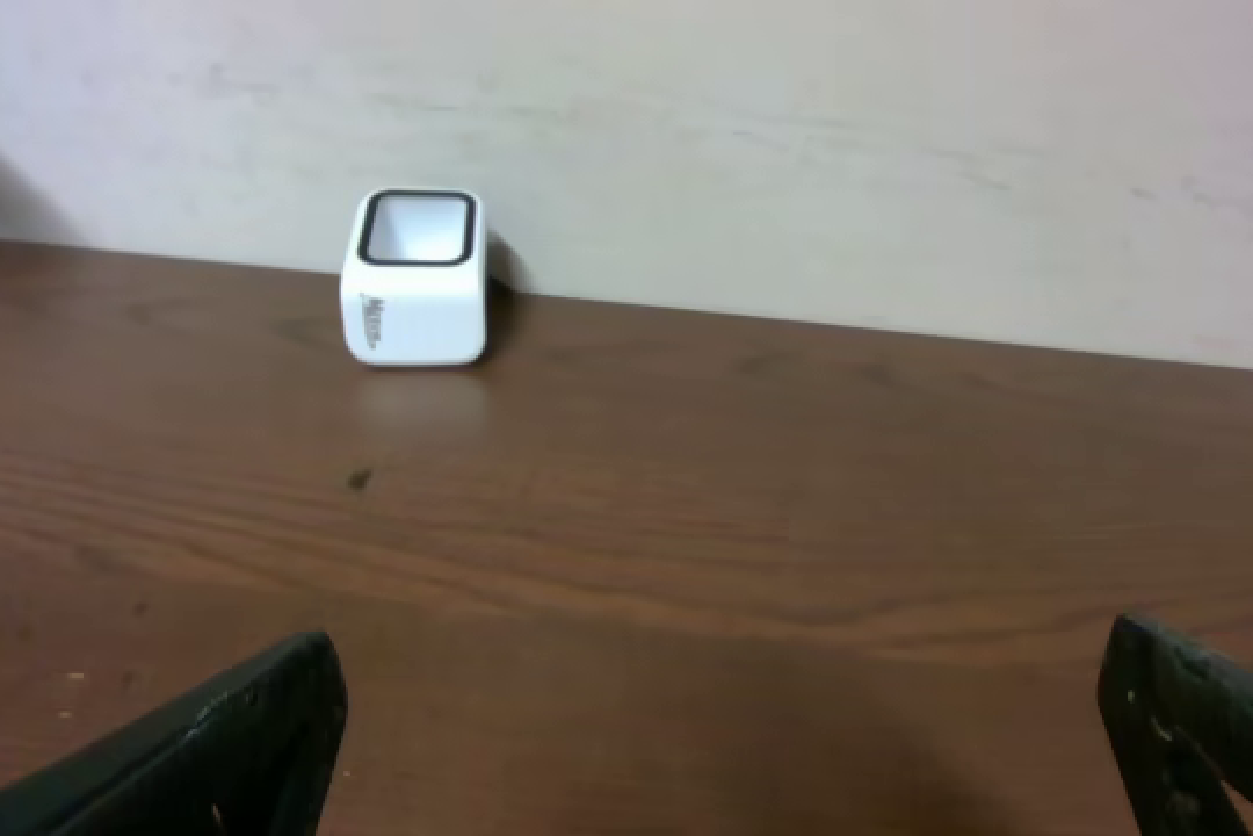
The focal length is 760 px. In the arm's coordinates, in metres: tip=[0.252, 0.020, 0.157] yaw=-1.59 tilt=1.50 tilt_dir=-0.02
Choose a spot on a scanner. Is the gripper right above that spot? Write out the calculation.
Scanner: at (414, 277)
Spot straight below the gripper: below the image
Gap right in the image: about -0.179 m
Gap up in the image: about 0.377 m
Image right, in the arm's axes = (cos(yaw), sin(yaw)) = (cos(-1.59), sin(-1.59)) = (-0.019, -1.000)
Image up, in the arm's axes = (-sin(yaw), cos(yaw)) = (1.000, -0.019)
Move = gap right * image right + gap up * image up = -0.179 * (-0.019, -1.000) + 0.377 * (1.000, -0.019) = (0.380, 0.172) m
Goal = tip + move = (0.252, 0.020) + (0.380, 0.172) = (0.632, 0.192) m
Distance to move = sqrt(0.380^2 + 0.172^2) = 0.417 m
Lined up (within 0.02 m)? 0.417 >= 0.02, so no
